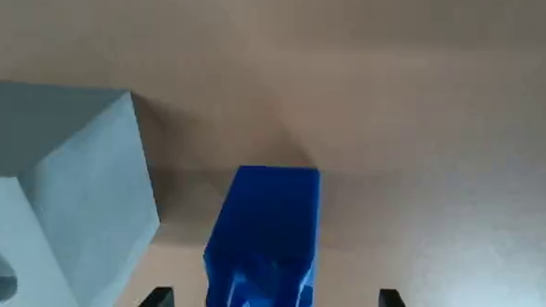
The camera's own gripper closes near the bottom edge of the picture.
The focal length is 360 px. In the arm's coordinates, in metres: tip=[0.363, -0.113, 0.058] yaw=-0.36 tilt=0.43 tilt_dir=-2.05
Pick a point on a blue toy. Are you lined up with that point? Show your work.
Blue toy: pixel (261, 249)
Where the gripper would land: (278, 295)
Gap right in the image: about -0.006 m
Gap up in the image: about 0.024 m
Image right, in the arm's axes = (cos(yaw), sin(yaw)) = (cos(-0.36), sin(-0.36)) = (0.936, -0.352)
Image up, in the arm's axes = (-sin(yaw), cos(yaw)) = (0.352, 0.936)
Move = gap right * image right + gap up * image up = -0.006 * (0.936, -0.352) + 0.024 * (0.352, 0.936) = (0.003, 0.025) m
New position = tip + move = (0.363, -0.113) + (0.003, 0.025) = (0.366, -0.088) m
Length of the move = sqrt(0.003^2 + 0.025^2) = 0.025 m
Lined up (within 0.02 m)? 0.025 >= 0.02, so no
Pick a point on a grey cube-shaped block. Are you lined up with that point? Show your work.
Grey cube-shaped block: pixel (78, 218)
Where the gripper would land: (278, 295)
Gap right in the image: about -0.082 m
Gap up in the image: about 0.033 m
Image right, in the arm's axes = (cos(yaw), sin(yaw)) = (cos(-0.36), sin(-0.36)) = (0.936, -0.352)
Image up, in the arm's axes = (-sin(yaw), cos(yaw)) = (0.352, 0.936)
Move = gap right * image right + gap up * image up = -0.082 * (0.936, -0.352) + 0.033 * (0.352, 0.936) = (-0.065, 0.060) m
New position = tip + move = (0.363, -0.113) + (-0.065, 0.060) = (0.298, -0.053) m
Length of the move = sqrt((-0.065)^2 + 0.060^2) = 0.088 m
Lined up (within 0.02 m)? 0.088 >= 0.02, so no
